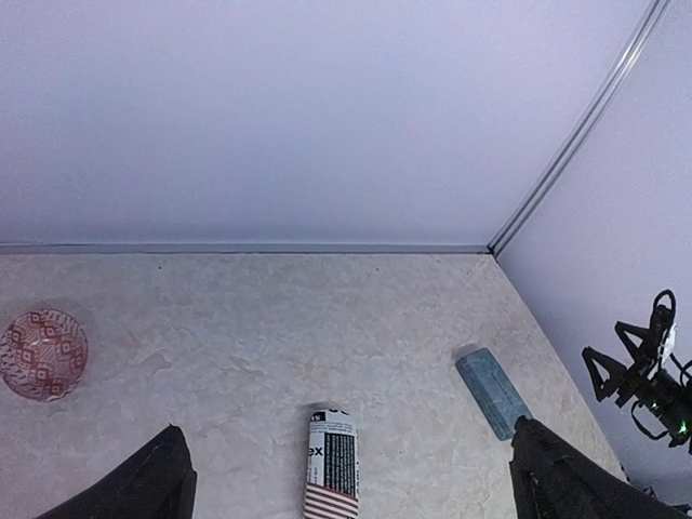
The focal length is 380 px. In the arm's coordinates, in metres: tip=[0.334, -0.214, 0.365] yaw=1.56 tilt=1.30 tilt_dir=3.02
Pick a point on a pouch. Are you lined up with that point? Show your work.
Pouch: at (333, 476)
Spot straight below the gripper: below the picture
Offset right in the picture ≈ 0.105 m
Offset up in the picture ≈ 0.083 m
Picture right, in the arm's axes = (cos(yaw), sin(yaw)) = (cos(1.56), sin(1.56)) = (0.011, 1.000)
Picture up, in the arm's axes = (-sin(yaw), cos(yaw)) = (-1.000, 0.011)
Move = offset right * picture right + offset up * picture up = 0.105 * (0.011, 1.000) + 0.083 * (-1.000, 0.011) = (-0.082, 0.106) m
Goal = tip + move = (0.334, -0.214) + (-0.082, 0.106) = (0.252, -0.108) m
Distance to move = sqrt((-0.082)^2 + 0.106^2) = 0.134 m
Lined up (within 0.02 m)? 0.134 >= 0.02, so no
